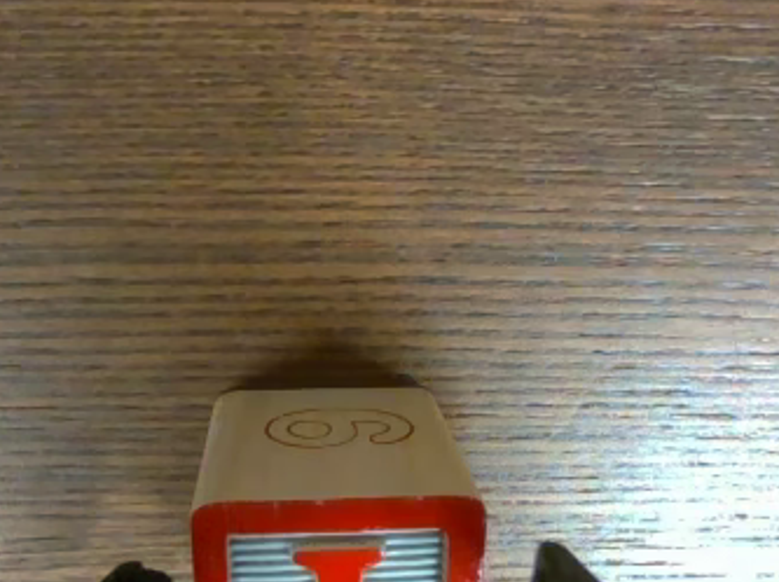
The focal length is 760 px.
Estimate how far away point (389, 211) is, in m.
0.099
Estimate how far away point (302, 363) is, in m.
0.104
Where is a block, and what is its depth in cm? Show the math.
Location: (338, 517)
Edges: (195, 564), (480, 558)
Span in the image = sqrt((480 - 195)^2 + (564 - 558)^2) = 285 px
Real span: about 3.0 cm
Distance from the camera = focal length * real span / span in the image = 760 * 3.0 / 285 = 8.0 cm
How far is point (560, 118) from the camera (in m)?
0.096
